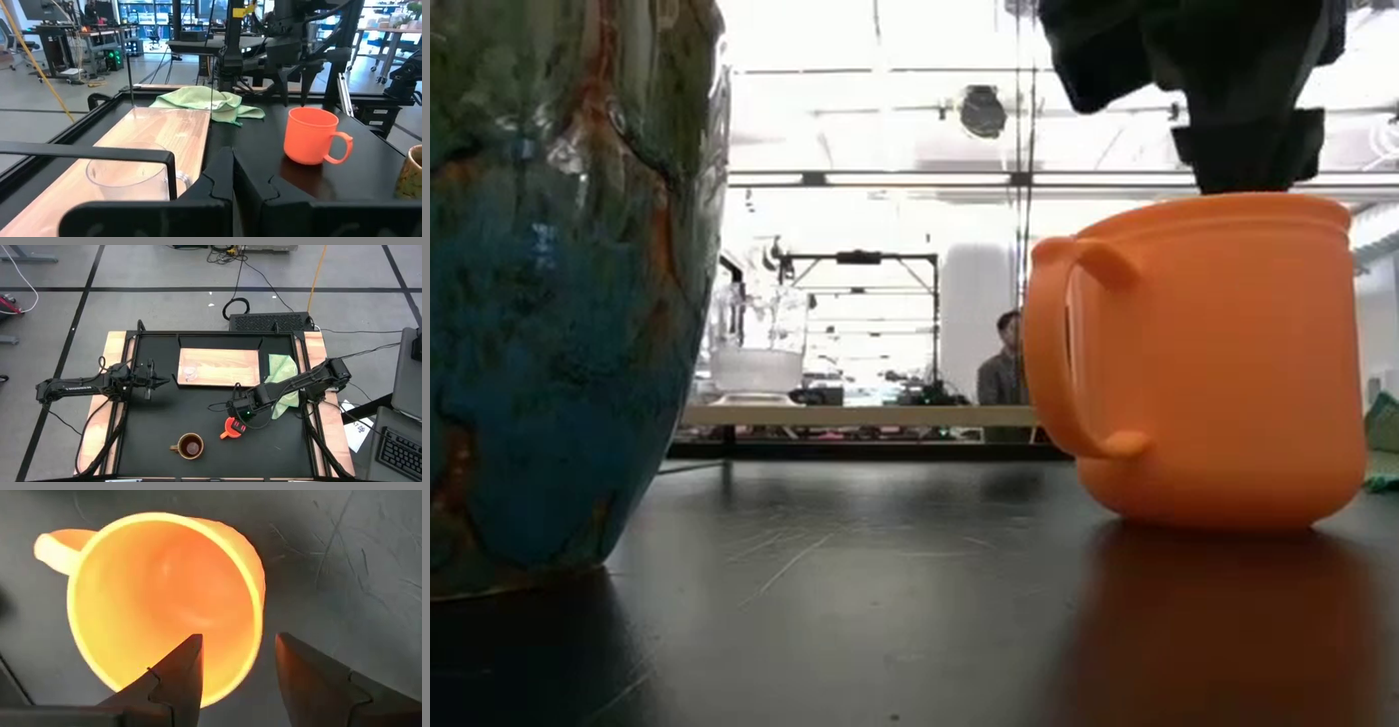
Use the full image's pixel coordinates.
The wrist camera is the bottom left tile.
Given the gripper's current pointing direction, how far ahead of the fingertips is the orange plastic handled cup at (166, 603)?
7.6 cm

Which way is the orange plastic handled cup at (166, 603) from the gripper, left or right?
Left

